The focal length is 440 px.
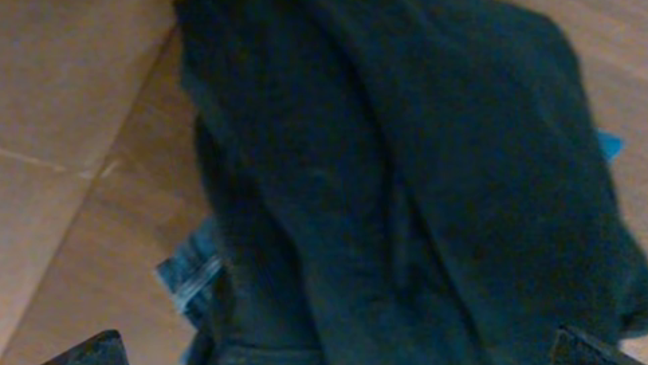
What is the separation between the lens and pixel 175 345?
0.38m

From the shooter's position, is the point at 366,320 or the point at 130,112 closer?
the point at 366,320

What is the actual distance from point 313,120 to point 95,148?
0.22 m

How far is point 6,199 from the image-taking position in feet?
1.09

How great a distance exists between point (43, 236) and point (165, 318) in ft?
0.41

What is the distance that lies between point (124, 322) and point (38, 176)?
142 mm

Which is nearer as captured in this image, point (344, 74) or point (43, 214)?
point (344, 74)

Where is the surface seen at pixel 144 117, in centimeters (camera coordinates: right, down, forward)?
(-16.8, -6.1, 41.7)

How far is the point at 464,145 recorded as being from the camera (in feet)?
0.98

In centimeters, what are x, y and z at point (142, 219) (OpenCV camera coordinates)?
(-16.4, 3.4, 40.2)

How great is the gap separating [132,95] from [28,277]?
18.4cm

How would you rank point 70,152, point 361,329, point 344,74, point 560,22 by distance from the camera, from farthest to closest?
point 560,22 → point 70,152 → point 344,74 → point 361,329

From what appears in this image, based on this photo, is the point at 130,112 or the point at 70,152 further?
the point at 130,112

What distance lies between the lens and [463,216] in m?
0.28

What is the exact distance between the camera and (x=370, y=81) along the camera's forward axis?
0.31 m

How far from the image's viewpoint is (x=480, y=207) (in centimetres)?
28.6

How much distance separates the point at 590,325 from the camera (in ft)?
0.88

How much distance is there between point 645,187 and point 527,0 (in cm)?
20.4

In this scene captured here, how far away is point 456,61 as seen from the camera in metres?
0.32

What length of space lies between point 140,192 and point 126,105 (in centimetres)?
8.2

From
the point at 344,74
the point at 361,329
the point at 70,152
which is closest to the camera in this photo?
the point at 361,329

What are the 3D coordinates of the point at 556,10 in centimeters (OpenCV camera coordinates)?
(22.1, -16.4, 40.8)

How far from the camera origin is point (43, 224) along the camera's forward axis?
1.237 ft
